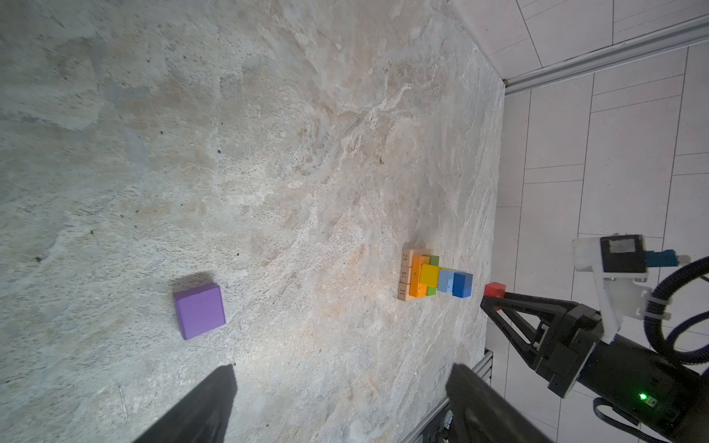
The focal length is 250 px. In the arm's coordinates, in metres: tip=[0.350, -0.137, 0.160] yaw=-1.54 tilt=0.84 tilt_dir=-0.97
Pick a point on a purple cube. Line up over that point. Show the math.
Purple cube: pixel (199, 310)
Spot straight below the gripper: (218, 299)
Error right in the picture ≈ -0.013 m
Error up in the picture ≈ -0.005 m
Picture right, in the arm's axes = (cos(yaw), sin(yaw)) = (cos(-1.54), sin(-1.54)) = (0.031, -1.000)
Picture up, in the arm's axes = (-sin(yaw), cos(yaw)) = (1.000, 0.031)
Move = error right · picture right + error up · picture up = -0.013 · (0.031, -1.000) + (-0.005) · (1.000, 0.031) = (-0.005, 0.013) m
Target = tip + move = (0.350, -0.137) + (-0.005, 0.013) = (0.345, -0.124) m
Length of the move = √((-0.005)² + 0.013²) = 0.014 m
Lined up before the move (within 0.02 m)? 0.014 < 0.02, so yes
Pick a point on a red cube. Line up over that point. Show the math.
Red cube: pixel (495, 289)
Spot straight below the gripper: (218, 299)
Error right in the picture ≈ 0.287 m
Error up in the picture ≈ -0.025 m, after correcting for the viewing angle (in raw pixels, the point is above the landing spot)
Picture right, in the arm's axes = (cos(yaw), sin(yaw)) = (cos(-1.54), sin(-1.54)) = (0.031, -1.000)
Picture up, in the arm's axes = (-sin(yaw), cos(yaw)) = (1.000, 0.031)
Move = error right · picture right + error up · picture up = 0.287 · (0.031, -1.000) + (-0.025) · (1.000, 0.031) = (-0.016, -0.288) m
Target = tip + move = (0.350, -0.137) + (-0.016, -0.288) = (0.334, -0.425) m
Length of the move = √((-0.016)² + (-0.288)²) = 0.288 m
Lined up before the move (within 0.02 m)? 0.288 ≥ 0.02, so no
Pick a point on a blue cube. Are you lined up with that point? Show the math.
Blue cube: pixel (462, 284)
Spot straight below the gripper: (218, 299)
Error right in the picture ≈ 0.290 m
Error up in the picture ≈ -0.026 m, after correcting for the viewing angle (in raw pixels, the point is above the landing spot)
Picture right, in the arm's axes = (cos(yaw), sin(yaw)) = (cos(-1.54), sin(-1.54)) = (0.031, -1.000)
Picture up, in the arm's axes = (-sin(yaw), cos(yaw)) = (1.000, 0.031)
Move = error right · picture right + error up · picture up = 0.290 · (0.031, -1.000) + (-0.026) · (1.000, 0.031) = (-0.017, -0.291) m
Target = tip + move = (0.350, -0.137) + (-0.017, -0.291) = (0.333, -0.428) m
Length of the move = √((-0.017)² + (-0.291)²) = 0.291 m
Lined up (within 0.02 m)? 0.291 ≥ 0.02, so no
